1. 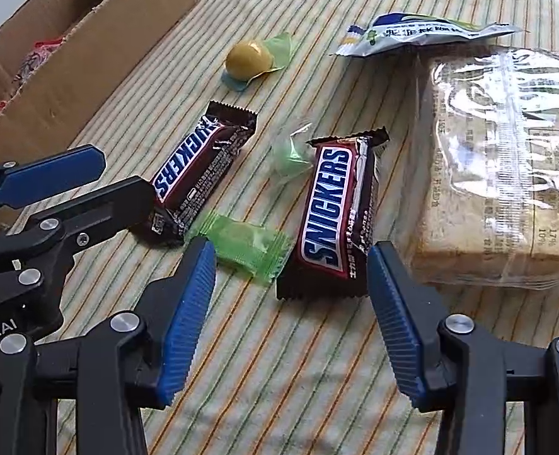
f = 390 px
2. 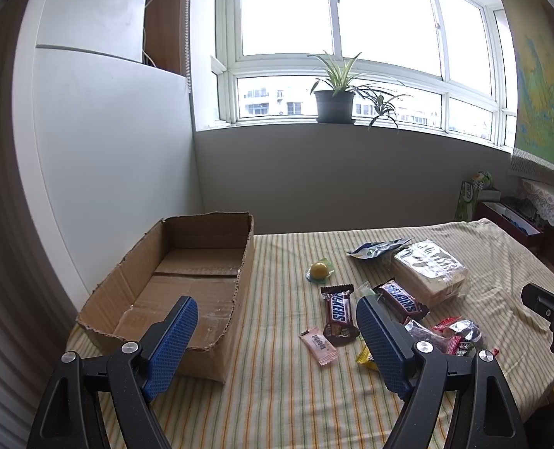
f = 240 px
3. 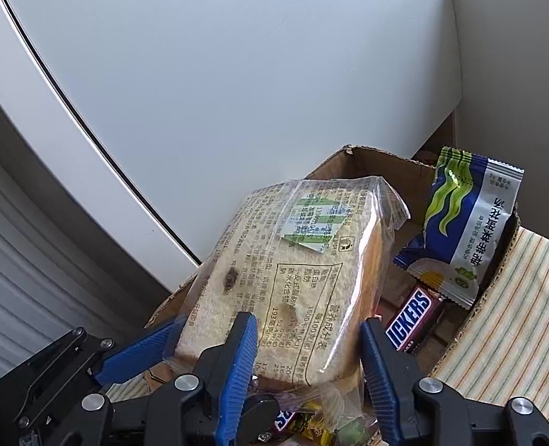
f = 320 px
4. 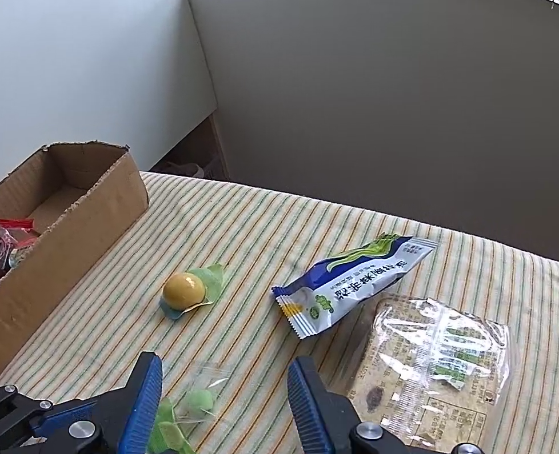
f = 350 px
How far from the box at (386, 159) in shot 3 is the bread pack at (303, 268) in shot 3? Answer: Around 16.5 cm
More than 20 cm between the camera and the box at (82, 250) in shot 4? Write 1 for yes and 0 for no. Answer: 1
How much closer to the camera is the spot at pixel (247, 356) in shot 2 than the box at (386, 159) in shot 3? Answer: 4.2 cm
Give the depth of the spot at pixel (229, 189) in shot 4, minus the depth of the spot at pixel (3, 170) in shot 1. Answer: 18.1 cm
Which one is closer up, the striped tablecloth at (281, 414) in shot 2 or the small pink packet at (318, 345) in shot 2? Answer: The striped tablecloth
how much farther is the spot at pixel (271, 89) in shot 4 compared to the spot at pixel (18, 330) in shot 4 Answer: Around 49.2 cm
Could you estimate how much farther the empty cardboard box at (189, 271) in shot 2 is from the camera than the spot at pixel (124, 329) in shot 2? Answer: Around 11.3 cm
